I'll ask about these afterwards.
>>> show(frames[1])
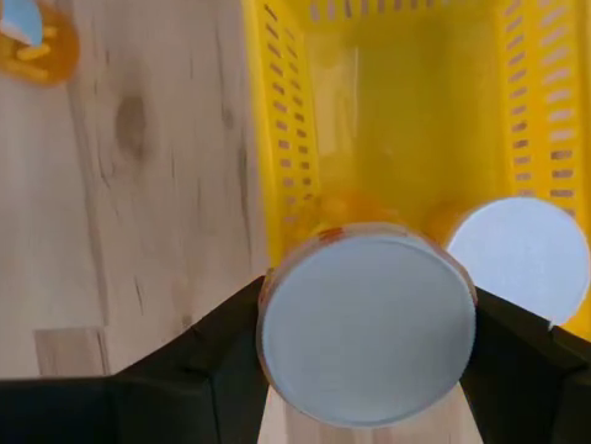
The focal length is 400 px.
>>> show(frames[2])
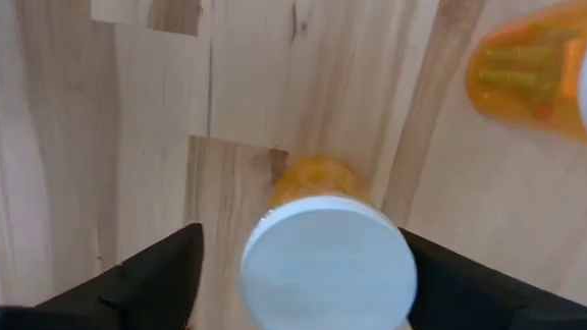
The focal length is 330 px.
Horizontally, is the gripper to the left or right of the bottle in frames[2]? Left
